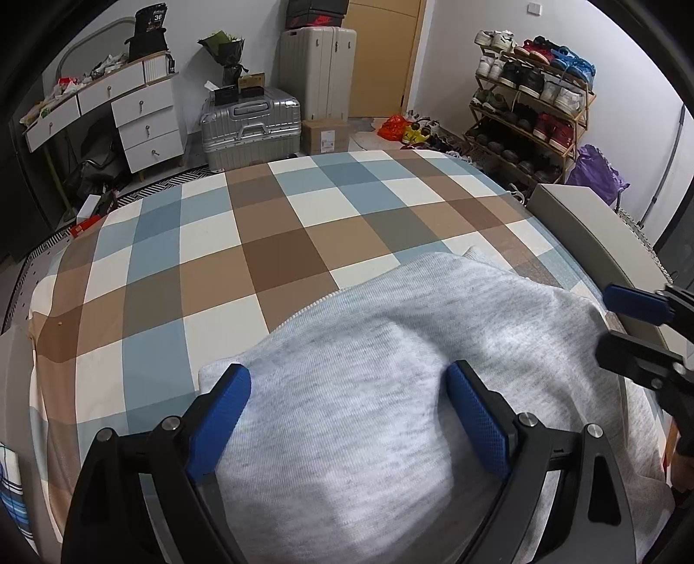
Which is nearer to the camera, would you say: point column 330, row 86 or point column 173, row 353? Point column 173, row 353.
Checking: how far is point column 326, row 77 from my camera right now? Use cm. 109.2 cm.
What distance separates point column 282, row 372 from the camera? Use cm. 12.0 cm.
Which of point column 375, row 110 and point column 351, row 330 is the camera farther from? Point column 375, row 110.
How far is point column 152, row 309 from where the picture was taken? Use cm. 18.3 cm.
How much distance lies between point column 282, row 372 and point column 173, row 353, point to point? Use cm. 10.7 cm.
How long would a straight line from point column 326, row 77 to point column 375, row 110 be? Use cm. 79.1 cm.
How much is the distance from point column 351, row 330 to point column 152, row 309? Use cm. 17.3 cm.
